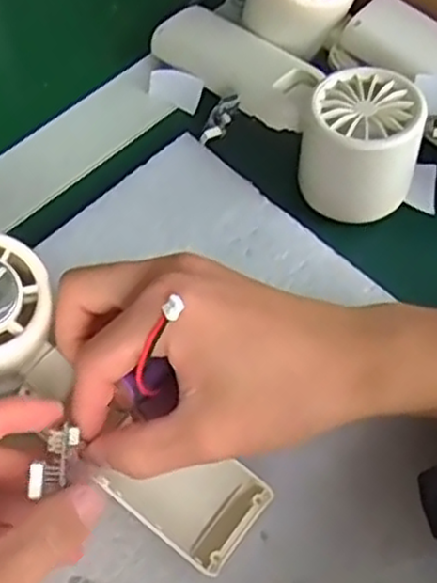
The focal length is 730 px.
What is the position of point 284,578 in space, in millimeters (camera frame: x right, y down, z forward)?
(26, 115, 289)

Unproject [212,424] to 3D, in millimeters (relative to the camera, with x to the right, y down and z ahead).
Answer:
(-2, 47, 255)

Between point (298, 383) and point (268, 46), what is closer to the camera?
point (298, 383)

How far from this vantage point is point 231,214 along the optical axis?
37.0 centimetres

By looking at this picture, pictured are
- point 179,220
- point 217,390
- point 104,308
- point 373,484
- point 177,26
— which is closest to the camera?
point 217,390

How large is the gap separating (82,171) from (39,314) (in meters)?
0.126

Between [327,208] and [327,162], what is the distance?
28 mm

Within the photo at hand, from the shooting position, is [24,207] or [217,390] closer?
[217,390]

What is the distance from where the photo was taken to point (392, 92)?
1.149 ft

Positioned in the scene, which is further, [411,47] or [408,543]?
[411,47]

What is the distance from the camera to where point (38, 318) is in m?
0.280

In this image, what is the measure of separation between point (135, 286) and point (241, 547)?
115mm

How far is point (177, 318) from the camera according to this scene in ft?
0.801

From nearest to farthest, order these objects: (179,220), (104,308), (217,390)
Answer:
(217,390) → (104,308) → (179,220)

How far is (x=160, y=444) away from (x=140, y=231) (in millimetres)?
131

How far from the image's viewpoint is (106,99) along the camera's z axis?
39.9 centimetres

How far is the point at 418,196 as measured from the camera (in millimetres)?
390

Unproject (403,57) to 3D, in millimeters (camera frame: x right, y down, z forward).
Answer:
(94, -119, 383)

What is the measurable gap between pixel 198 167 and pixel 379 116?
93 mm

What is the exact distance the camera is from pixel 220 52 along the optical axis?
396mm

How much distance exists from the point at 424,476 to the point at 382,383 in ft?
0.196

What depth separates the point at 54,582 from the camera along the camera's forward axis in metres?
0.280

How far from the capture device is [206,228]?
36.6 cm
